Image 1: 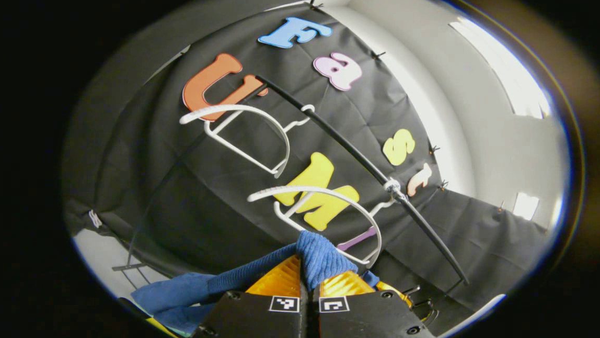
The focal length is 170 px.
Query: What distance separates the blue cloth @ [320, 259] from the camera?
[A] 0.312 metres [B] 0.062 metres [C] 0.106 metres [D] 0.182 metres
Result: [C]
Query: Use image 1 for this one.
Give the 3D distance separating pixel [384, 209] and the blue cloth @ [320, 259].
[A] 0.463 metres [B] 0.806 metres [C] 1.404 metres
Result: [B]
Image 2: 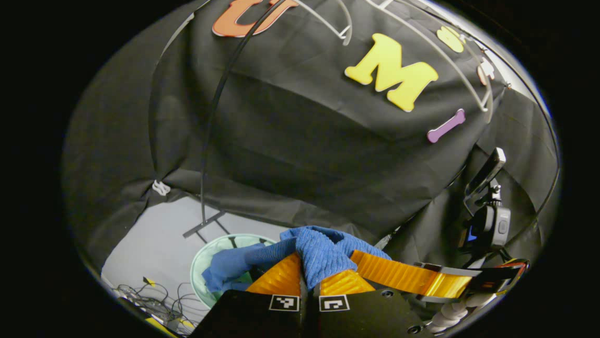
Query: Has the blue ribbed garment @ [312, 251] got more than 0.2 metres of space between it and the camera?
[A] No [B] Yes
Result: [A]
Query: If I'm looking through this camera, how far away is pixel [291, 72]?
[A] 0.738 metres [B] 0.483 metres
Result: [B]
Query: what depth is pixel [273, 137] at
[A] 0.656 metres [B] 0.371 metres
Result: [A]
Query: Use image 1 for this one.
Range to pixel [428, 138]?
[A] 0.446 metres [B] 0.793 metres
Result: [B]
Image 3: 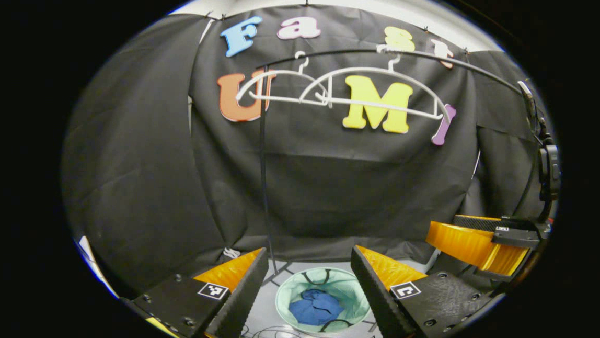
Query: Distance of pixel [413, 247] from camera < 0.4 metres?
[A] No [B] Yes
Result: [A]
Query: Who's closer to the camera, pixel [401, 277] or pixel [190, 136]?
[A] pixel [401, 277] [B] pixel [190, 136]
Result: [A]
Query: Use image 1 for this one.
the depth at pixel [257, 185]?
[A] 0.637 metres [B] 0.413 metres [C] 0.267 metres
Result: [A]
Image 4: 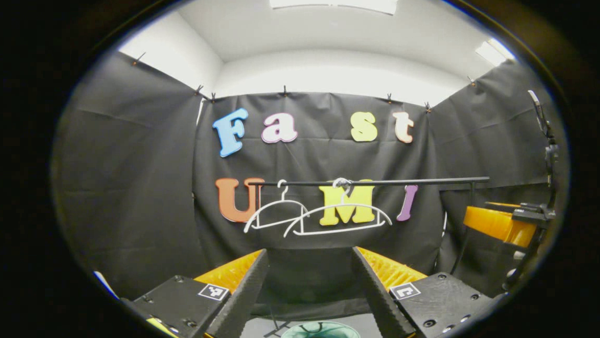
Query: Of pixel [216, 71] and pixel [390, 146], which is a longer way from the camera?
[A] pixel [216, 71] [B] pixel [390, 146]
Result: [A]
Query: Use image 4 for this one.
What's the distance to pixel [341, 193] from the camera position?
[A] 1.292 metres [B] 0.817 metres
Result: [B]
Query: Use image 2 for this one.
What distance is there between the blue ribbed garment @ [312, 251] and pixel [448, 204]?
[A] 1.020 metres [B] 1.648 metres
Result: [A]
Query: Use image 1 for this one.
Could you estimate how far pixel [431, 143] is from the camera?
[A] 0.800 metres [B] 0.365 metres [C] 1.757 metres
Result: [A]
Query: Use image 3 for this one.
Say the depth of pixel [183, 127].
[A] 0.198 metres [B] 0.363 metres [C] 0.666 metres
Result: [C]
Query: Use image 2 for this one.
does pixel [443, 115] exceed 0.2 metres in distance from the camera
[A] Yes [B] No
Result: [A]
